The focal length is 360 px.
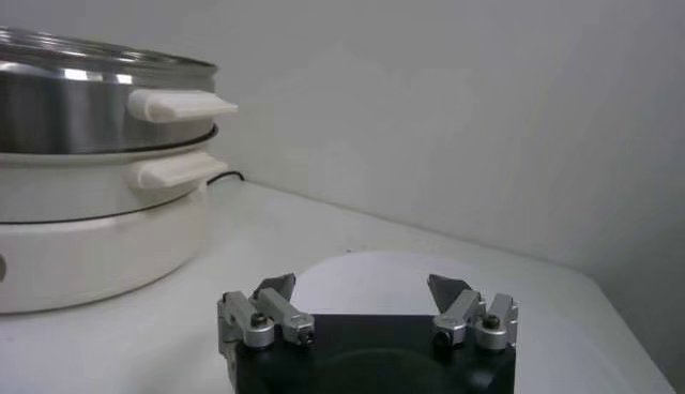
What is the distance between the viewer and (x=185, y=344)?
0.30 metres

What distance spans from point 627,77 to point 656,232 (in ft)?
0.74

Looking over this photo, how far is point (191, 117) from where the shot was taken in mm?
297

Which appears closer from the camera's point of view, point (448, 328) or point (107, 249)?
point (448, 328)

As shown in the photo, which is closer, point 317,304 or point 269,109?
point 317,304

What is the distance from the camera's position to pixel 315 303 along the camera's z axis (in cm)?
35.2

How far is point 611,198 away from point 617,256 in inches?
3.67

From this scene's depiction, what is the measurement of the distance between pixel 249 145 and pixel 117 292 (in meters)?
0.40

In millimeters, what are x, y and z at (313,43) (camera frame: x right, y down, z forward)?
(-56, -262, 588)

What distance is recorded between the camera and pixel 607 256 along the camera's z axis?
1.765 feet

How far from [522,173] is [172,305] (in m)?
0.50

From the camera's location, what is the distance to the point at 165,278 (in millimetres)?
380

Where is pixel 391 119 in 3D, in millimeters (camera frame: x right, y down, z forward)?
(73, -134, 581)

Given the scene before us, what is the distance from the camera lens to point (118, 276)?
1.063 feet

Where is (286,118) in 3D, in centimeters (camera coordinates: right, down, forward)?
(-10.9, -15.0, 64.2)

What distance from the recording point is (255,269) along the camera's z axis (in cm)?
42.5

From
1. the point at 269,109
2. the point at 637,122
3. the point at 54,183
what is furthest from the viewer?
the point at 269,109

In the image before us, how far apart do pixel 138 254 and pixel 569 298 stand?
0.53 meters

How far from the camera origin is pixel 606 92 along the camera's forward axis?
1.562ft

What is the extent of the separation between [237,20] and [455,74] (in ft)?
1.28

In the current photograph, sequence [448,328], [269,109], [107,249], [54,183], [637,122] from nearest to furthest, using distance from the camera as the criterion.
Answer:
1. [448,328]
2. [54,183]
3. [107,249]
4. [637,122]
5. [269,109]

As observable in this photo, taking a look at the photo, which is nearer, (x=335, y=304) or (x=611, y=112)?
(x=335, y=304)

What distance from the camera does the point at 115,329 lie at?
0.30 meters
